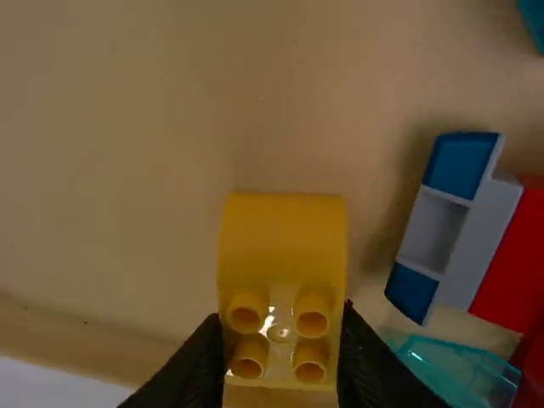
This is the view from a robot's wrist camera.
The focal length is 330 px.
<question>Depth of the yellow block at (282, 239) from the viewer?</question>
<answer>approx. 82 millimeters</answer>
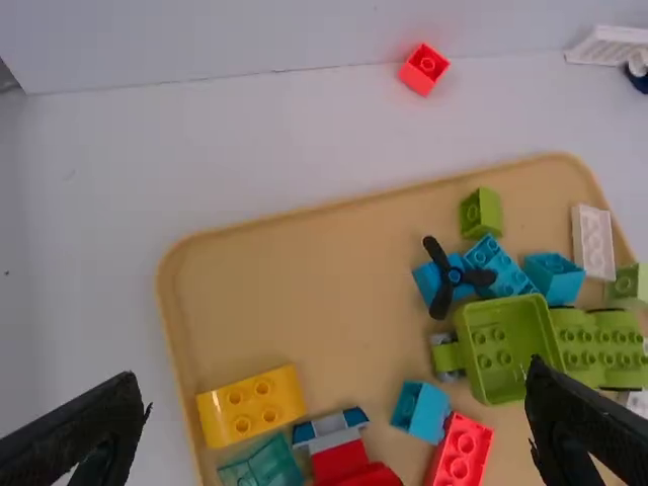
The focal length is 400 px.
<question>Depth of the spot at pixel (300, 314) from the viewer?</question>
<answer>approx. 275 millimeters</answer>
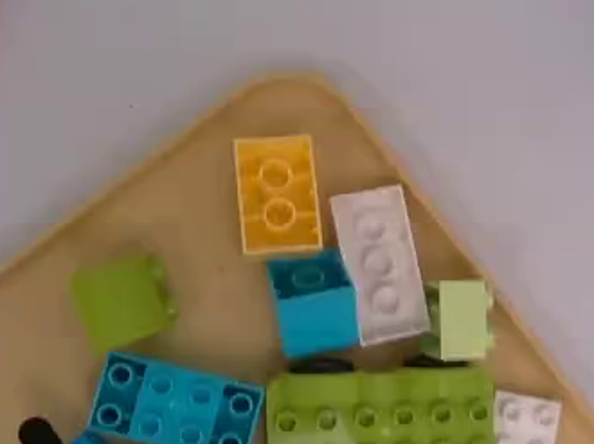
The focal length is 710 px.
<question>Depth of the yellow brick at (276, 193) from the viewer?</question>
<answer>approx. 293 millimeters</answer>
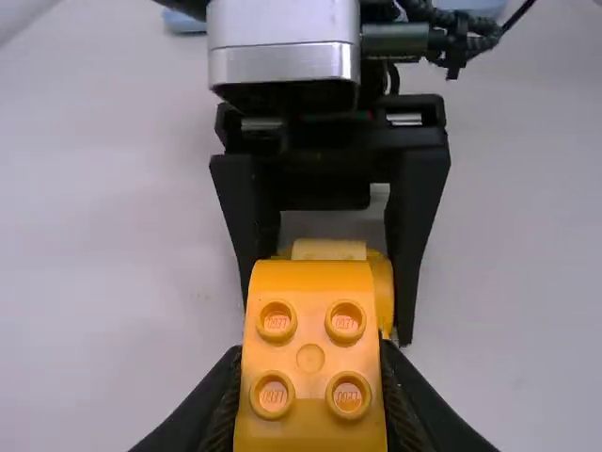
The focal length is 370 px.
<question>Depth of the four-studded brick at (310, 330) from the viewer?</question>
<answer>approx. 92 millimeters</answer>
